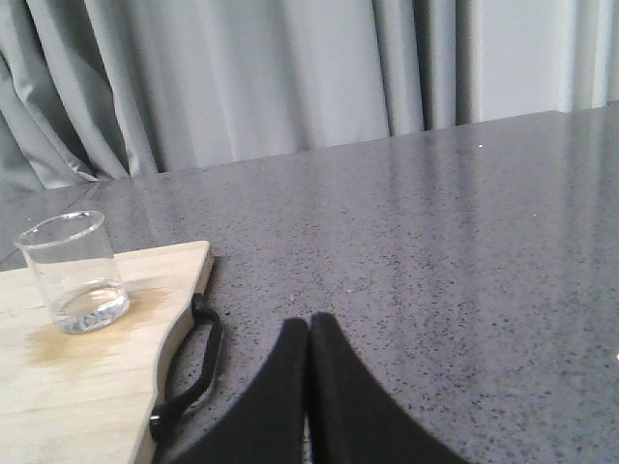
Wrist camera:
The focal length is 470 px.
What is the depth value of the spot at x=392, y=101, in mm?
688 millimetres, roughly.
closer one? the spot at x=260, y=440 / the spot at x=71, y=64
I'd say the spot at x=260, y=440.
Say how much deeper the spot at x=533, y=77 sits than the spot at x=456, y=436. Report lengths in mm.
478 millimetres, approximately.
